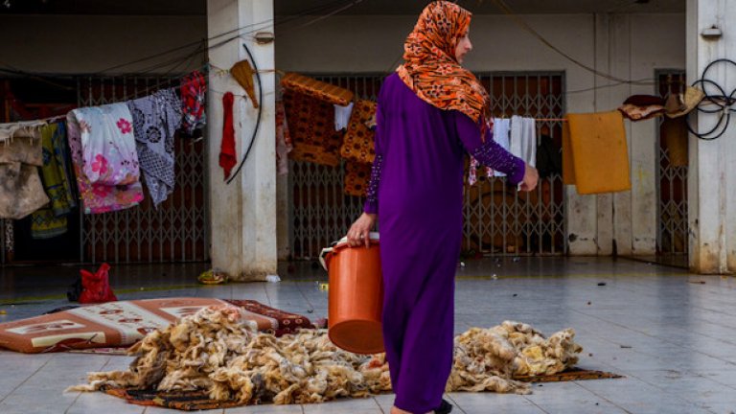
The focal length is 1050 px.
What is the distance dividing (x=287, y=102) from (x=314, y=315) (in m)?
4.28

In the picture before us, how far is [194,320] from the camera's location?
5441mm

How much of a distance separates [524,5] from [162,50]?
5.03m

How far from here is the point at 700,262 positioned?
473 inches

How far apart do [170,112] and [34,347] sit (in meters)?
4.82

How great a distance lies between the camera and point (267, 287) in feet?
35.8

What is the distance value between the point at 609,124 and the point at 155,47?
6338 millimetres

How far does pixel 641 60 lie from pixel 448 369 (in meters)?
11.9

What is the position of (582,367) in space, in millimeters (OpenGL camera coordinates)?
(1171, -877, -5738)

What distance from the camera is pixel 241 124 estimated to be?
454 inches

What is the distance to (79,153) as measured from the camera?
1022 centimetres

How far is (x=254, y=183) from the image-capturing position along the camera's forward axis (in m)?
11.6

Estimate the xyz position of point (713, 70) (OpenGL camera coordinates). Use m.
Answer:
(3.94, 1.56, -11.98)

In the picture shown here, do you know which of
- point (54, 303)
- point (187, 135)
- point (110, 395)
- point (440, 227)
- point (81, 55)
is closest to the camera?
point (440, 227)

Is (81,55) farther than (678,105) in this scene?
Yes

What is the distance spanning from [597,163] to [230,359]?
25.5 feet

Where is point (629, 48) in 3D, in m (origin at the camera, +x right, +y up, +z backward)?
(3.76, 2.29, -15.12)

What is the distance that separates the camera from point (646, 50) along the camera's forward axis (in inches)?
595

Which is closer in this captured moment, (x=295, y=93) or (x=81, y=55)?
(x=295, y=93)

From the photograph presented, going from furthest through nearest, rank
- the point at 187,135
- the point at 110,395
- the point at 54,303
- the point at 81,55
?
1. the point at 81,55
2. the point at 187,135
3. the point at 54,303
4. the point at 110,395

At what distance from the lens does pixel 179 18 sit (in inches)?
575

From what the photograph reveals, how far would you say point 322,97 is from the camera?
11.7 meters
